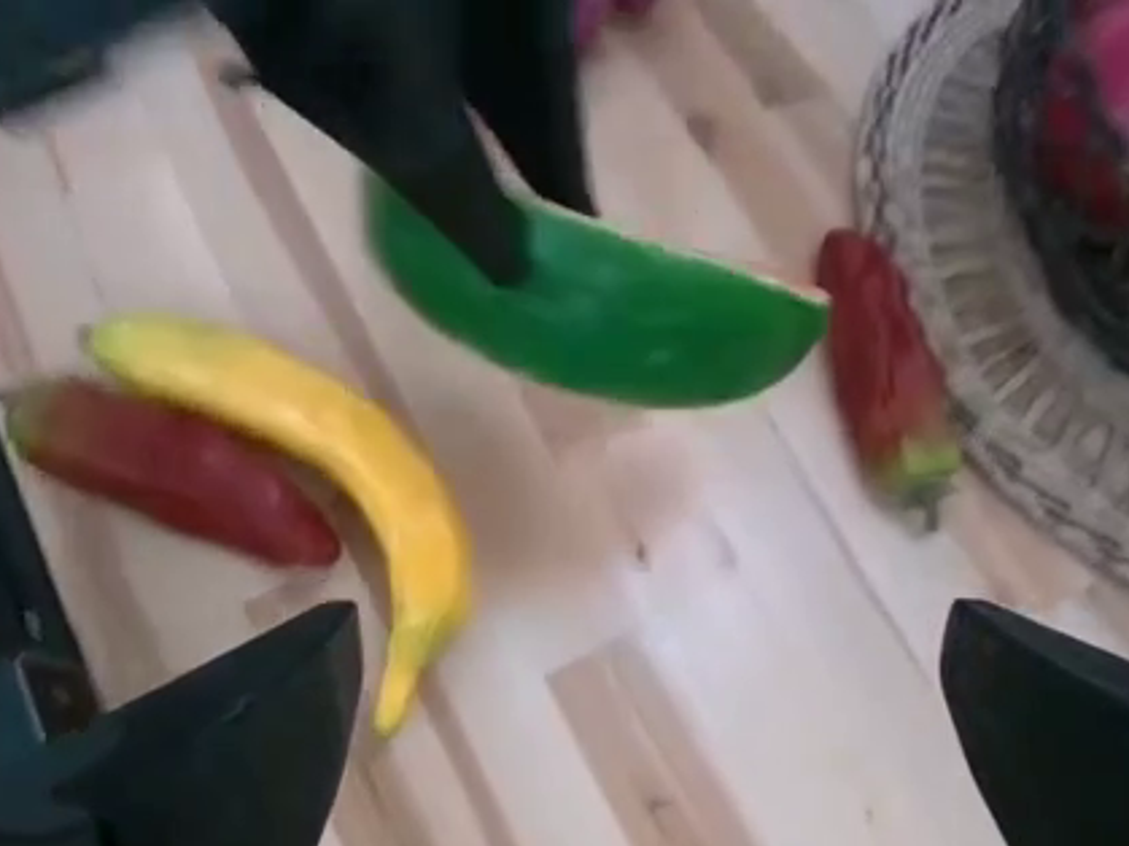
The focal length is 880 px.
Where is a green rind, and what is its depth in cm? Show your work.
Location: (637, 324)
Endpoints: (366, 232), (781, 375)
Size in the image = √((781 − 366)² + (375 − 232)²) = 439 px
True size ≈ 12.8 cm
Distance = focal length × true size ÷ size in the image = 880 × 12.8 ÷ 439 = 25.7 cm
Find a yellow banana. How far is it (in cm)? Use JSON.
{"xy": [195, 365], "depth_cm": 31.3}
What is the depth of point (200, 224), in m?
0.366
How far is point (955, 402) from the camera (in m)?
0.375
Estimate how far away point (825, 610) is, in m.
0.342
